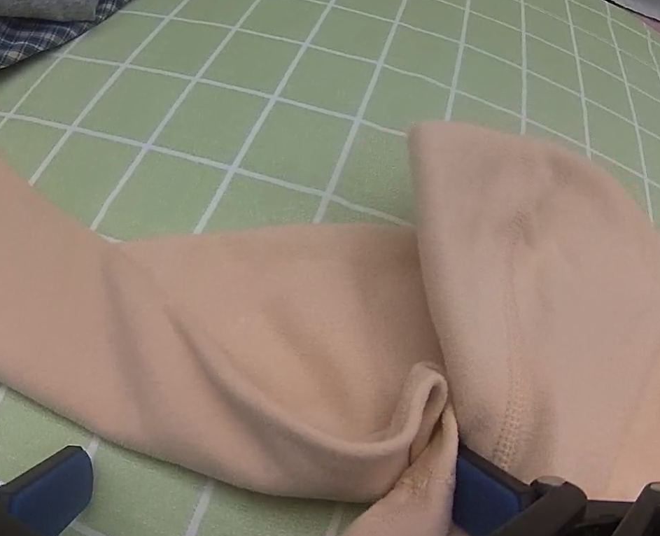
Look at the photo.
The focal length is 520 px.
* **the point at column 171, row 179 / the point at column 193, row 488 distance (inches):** 4.5
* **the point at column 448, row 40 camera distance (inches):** 10.5
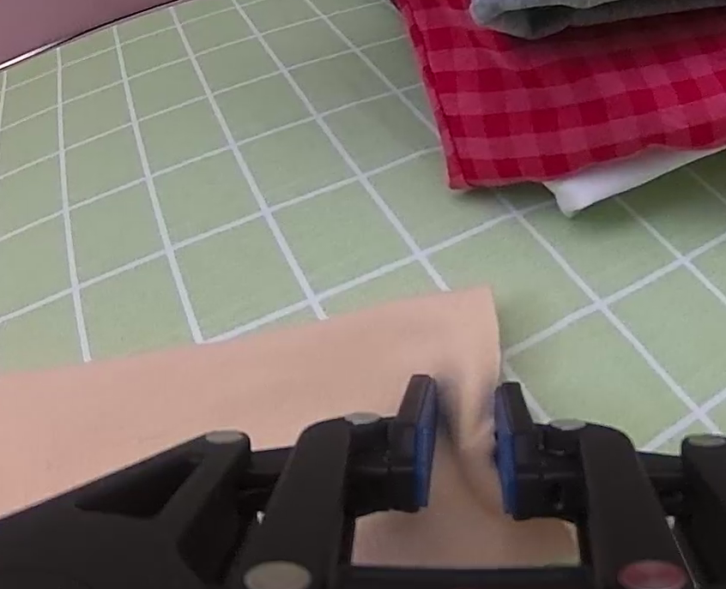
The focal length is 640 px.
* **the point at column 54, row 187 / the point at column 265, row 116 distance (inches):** 3.8
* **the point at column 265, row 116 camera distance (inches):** 10.4
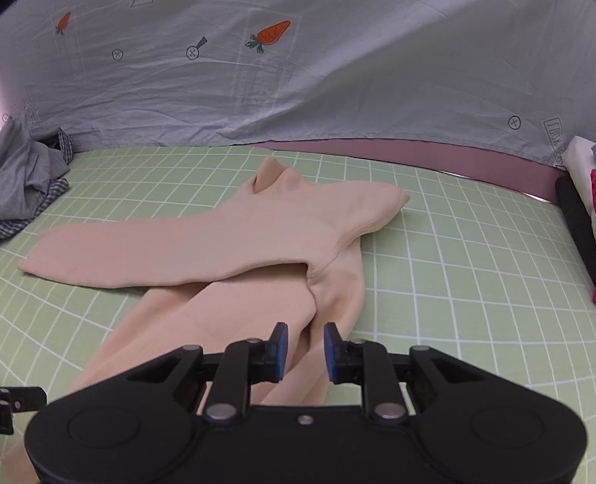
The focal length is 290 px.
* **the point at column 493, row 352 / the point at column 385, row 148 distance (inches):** 13.4
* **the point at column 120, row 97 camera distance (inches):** 18.0
